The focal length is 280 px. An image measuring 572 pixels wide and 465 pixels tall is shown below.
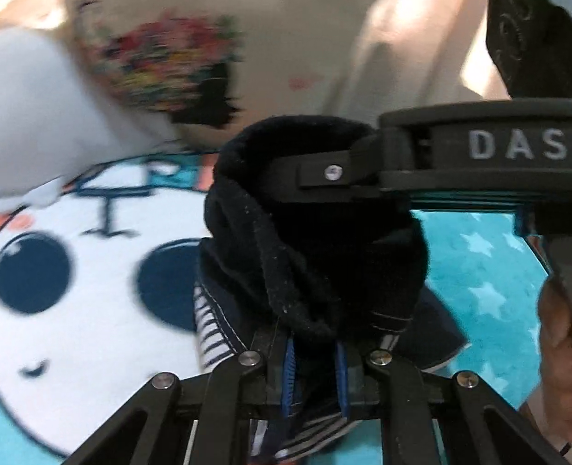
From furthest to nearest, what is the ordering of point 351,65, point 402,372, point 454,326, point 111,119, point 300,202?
point 351,65 → point 111,119 → point 454,326 → point 300,202 → point 402,372

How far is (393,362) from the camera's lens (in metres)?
0.070

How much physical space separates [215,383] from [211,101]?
269 mm

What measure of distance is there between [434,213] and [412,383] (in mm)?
367

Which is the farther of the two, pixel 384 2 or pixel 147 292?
pixel 384 2

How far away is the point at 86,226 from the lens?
0.219 m

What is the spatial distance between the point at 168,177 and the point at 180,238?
3.51 inches

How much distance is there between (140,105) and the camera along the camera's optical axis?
25.6cm

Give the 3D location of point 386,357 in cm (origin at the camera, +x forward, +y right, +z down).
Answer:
(7.3, 2.8, 3.7)

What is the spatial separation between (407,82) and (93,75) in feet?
1.370

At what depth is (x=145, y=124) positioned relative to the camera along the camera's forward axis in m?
0.280

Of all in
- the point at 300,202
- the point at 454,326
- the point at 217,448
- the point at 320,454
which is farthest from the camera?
the point at 454,326

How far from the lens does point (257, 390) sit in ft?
0.220

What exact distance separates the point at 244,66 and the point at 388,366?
0.863 ft

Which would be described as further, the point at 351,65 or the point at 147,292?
the point at 351,65

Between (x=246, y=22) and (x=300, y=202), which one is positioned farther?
(x=246, y=22)

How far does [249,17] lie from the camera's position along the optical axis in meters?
0.191

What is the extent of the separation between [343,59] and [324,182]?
0.836ft

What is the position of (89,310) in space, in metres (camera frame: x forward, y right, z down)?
(0.167, -0.146, 0.057)

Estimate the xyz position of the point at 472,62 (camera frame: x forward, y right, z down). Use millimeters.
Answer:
(357, 324, -307)

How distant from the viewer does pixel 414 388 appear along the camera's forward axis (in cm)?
5.8

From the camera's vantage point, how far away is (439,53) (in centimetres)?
32.1

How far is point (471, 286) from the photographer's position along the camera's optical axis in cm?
27.4
